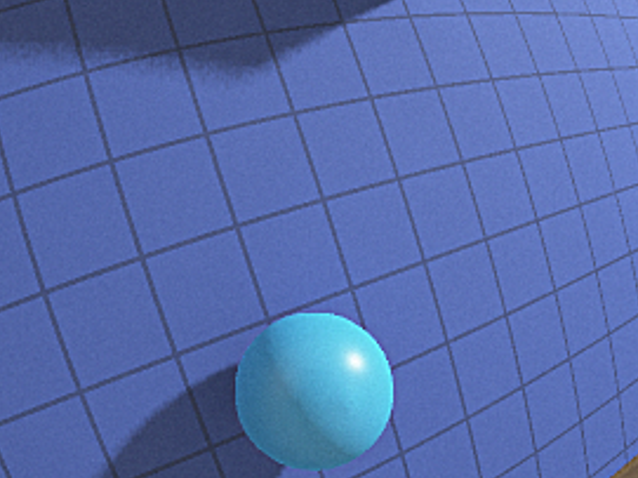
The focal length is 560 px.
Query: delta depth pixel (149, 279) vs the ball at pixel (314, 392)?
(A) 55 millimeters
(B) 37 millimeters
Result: B
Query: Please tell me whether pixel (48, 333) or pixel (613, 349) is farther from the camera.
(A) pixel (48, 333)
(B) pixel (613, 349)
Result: B
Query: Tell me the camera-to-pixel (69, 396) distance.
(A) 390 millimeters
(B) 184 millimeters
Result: B
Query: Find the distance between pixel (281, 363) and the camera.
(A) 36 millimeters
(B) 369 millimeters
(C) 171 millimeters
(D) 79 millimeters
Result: C
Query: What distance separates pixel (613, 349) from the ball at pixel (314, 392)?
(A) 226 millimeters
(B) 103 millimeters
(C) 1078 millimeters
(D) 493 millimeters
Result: A
